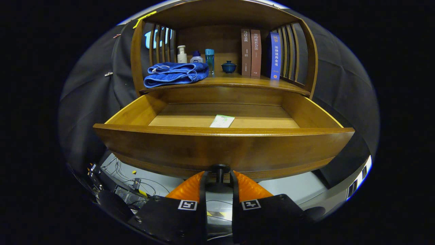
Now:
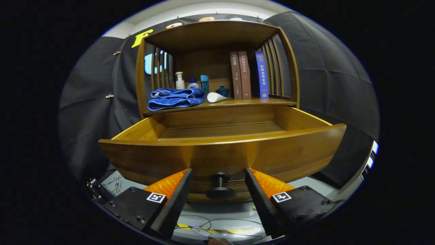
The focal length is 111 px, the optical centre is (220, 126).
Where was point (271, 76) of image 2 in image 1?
[284, 58]
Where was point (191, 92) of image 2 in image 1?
[193, 66]
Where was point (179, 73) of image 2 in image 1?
[181, 47]
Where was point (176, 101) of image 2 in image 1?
[175, 77]
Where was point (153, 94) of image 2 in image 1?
[150, 70]
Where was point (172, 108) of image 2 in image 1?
[170, 84]
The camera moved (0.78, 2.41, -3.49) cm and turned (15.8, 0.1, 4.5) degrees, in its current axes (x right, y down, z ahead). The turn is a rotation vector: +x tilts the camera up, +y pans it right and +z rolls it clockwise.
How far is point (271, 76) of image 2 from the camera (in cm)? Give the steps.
In image 1: (284, 58)
Lens distortion: too large to triangulate
Depth by eye ~ 44.4 cm
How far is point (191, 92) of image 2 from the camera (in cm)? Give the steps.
In image 1: (193, 66)
Lens distortion: too large to triangulate
Depth by eye ~ 33.9 cm
